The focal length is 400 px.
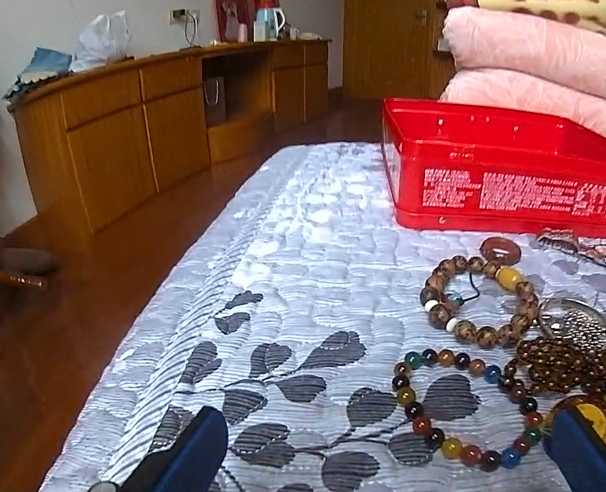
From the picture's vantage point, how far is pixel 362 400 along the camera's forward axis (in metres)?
0.160

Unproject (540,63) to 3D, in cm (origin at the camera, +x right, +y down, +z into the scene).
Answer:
(58.0, -50.8, 82.5)

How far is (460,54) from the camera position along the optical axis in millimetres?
955

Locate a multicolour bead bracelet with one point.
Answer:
(412, 410)

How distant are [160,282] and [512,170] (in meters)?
1.121

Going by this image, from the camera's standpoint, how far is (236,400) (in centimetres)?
16.4

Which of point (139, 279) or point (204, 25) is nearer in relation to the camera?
point (139, 279)

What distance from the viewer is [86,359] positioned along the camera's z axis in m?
0.925

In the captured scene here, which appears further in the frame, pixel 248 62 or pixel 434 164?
pixel 248 62

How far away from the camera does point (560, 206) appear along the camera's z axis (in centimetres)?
26.5

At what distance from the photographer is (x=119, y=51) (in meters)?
1.418

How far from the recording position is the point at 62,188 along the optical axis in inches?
53.68

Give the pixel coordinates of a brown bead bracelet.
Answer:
(469,331)

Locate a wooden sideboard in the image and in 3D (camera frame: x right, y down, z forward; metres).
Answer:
[131,125], at (-0.723, -0.504, 1.477)

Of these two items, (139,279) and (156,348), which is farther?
(139,279)

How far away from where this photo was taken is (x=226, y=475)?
0.131 m

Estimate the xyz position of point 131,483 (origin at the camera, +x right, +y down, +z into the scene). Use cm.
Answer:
(-4.1, 4.9, 6.9)

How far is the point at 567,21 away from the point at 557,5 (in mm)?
55

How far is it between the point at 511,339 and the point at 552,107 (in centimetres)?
96.6

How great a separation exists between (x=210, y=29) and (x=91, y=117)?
1.378m
